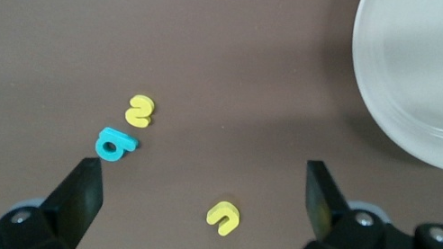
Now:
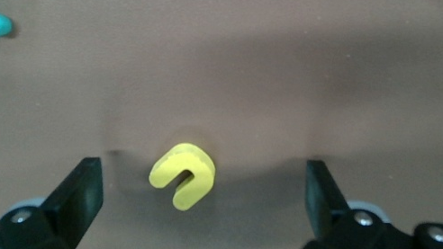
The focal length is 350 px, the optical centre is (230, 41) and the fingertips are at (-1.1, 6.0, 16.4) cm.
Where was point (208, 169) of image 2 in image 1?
[236, 215]
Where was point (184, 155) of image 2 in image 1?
[223, 208]
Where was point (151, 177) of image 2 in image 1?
[207, 219]
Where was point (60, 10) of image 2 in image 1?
[164, 136]
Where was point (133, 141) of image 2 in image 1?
[196, 202]
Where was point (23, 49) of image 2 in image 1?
[144, 154]
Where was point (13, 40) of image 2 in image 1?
[139, 149]
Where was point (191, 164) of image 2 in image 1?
[227, 212]
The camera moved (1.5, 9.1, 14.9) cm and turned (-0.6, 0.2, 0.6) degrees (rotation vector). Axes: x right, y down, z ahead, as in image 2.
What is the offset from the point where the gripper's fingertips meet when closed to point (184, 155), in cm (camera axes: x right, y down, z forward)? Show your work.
In image 1: (223, 208)
Lens distortion: small
Without the rotation = (223, 208) rotated by (0.6, -0.2, -0.6) degrees = (224, 204)
Disparity in y = 204 − 155 = 49 px
Pixels from centre = 204 − 41 = 163 px
Depth = (focal length × move down − pixels from centre × move ahead) / disparity = (350 × 9.1 − 163 × 14.9) / 49 = (3185 − 2428.7) / 49 = 756.3 / 49 = 15.4 cm
Right of the camera = (x − centre x) × depth / focal length = (184 − 230) × 15.4 / 350 = -2.0 cm
Down from the camera = (y − centre y) × depth / focal length = (155 − 41) × 15.4 / 350 = 5.0 cm
Offset = (right, down, depth) − fingertips = (-2.0, 5.0, 15.4) − (-1.1, 6.0, 16.4) = (-0.9, -1.0, -1.0) cm
Between the fingers? maybe
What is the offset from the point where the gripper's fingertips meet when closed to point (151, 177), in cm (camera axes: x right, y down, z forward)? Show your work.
In image 1: (207, 219)
Lens distortion: small
Without the rotation = (207, 219) rotated by (0.6, -0.2, -0.6) degrees = (208, 215)
Disparity in x = 208 − 151 = 57 px
Pixels from centre = 208 − 230 = -22 px
Depth = (focal length × move right − pixels from centre × move ahead) / disparity = (350 × 1.5 − (-22) × 14.9) / 57 = (525 − (-327.8)) / 57 = 852.8 / 57 = 15.0 cm
Right of the camera = (x − centre x) × depth / focal length = (151 − 230) × 15.0 / 350 = -3.4 cm
Down from the camera = (y − centre y) × depth / focal length = (177 − 41) × 15.0 / 350 = 5.8 cm
Offset = (right, down, depth) − fingertips = (-3.4, 5.8, 15.0) − (-1.1, 6.0, 16.4) = (-2.3, -0.2, -1.4) cm
Between the fingers? maybe
